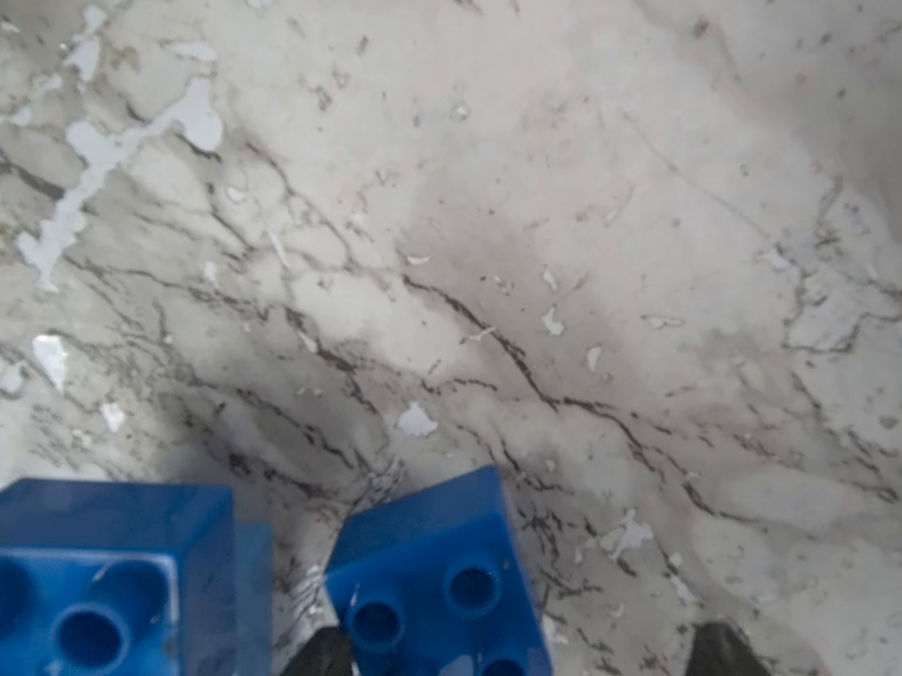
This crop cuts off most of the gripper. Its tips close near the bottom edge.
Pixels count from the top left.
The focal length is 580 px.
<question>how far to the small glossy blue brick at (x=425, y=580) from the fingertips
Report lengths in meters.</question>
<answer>0.019</answer>
